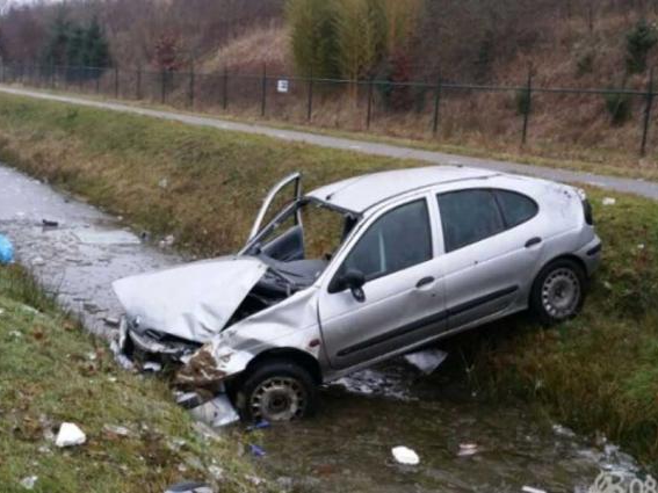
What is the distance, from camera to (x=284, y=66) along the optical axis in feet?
156

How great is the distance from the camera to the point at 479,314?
796 centimetres

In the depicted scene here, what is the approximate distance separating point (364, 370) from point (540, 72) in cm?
2735

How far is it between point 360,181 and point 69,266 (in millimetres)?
6345

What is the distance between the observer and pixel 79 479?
5.06 m

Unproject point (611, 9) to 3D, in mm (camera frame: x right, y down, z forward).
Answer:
(10840, -9108, 35731)

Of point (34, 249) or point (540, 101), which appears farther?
point (540, 101)

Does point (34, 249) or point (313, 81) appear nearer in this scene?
point (34, 249)

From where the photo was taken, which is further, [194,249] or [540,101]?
[540,101]

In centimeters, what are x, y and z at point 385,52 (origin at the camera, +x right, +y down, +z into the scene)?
(232, -789, 3827)

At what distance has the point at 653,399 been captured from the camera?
23.6 ft

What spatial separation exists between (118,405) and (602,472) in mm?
3404

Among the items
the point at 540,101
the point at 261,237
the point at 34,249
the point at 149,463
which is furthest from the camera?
the point at 540,101

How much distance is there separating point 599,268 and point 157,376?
435 cm

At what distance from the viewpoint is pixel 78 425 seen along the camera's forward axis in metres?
5.74

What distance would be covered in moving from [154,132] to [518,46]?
17.9m

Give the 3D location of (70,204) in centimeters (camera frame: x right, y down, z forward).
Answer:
(-538, -87, 1993)

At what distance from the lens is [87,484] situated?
5.03m

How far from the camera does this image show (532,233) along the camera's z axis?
26.5ft

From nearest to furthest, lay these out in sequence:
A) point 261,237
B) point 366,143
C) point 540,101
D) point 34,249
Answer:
point 261,237 < point 34,249 < point 366,143 < point 540,101

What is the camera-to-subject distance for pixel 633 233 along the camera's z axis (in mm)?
9583

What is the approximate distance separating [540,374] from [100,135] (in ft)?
65.7

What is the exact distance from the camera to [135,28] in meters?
80.4
